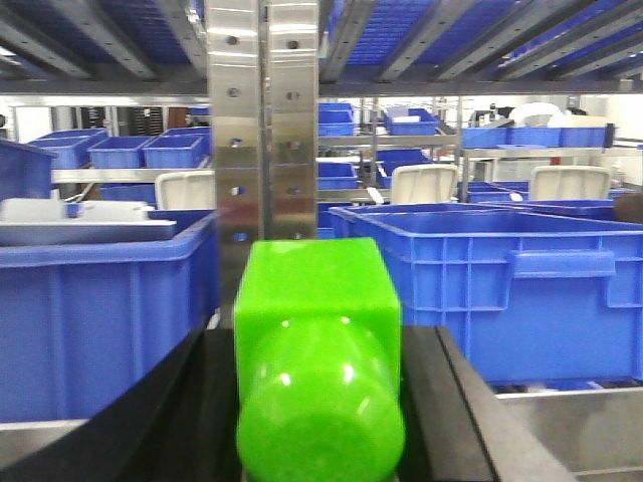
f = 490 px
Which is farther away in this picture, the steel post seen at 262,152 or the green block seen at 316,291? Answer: steel post
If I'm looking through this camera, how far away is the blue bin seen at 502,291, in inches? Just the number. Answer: 21.1
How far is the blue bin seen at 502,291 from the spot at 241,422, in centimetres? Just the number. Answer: 50.7
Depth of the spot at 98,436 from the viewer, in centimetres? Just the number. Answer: 7.3
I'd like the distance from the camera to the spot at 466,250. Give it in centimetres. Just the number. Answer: 52.6
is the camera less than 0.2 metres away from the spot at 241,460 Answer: Yes.
